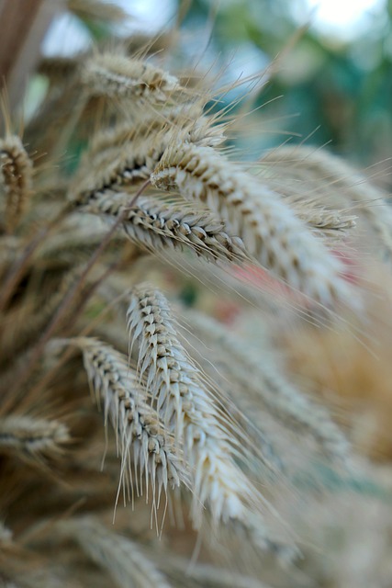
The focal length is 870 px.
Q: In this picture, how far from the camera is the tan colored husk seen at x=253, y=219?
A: 23.4 centimetres.
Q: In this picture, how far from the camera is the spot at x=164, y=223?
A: 29.0 centimetres.
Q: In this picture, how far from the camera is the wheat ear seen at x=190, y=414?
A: 27.6 centimetres.
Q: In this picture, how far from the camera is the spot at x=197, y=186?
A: 25.6 centimetres.
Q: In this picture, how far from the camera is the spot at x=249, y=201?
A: 23.8 centimetres.
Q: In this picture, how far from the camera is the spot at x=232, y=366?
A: 41.1 centimetres.
